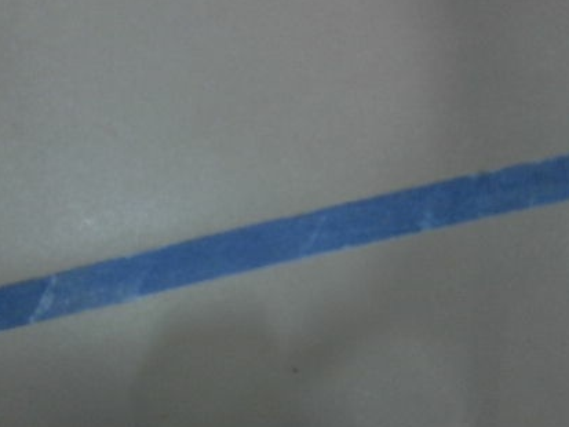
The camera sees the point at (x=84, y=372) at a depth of 0.15 m.
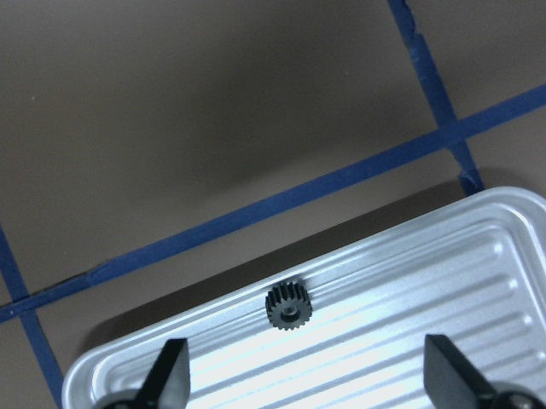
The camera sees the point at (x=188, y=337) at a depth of 0.21 m.
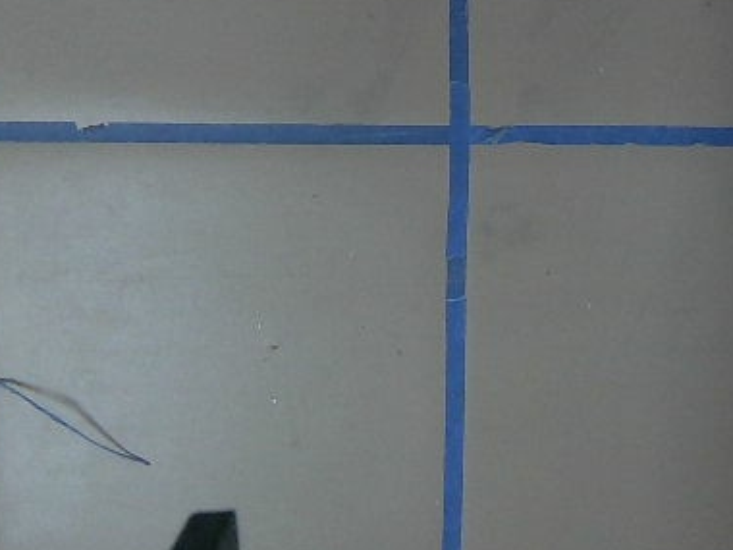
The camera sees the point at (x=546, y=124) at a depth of 0.45 m.
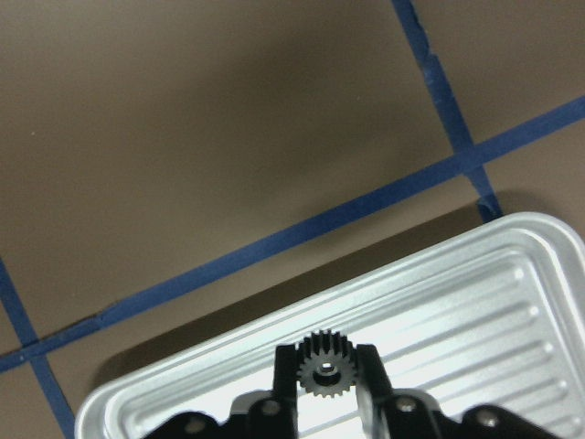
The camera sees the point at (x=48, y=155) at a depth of 0.22 m.
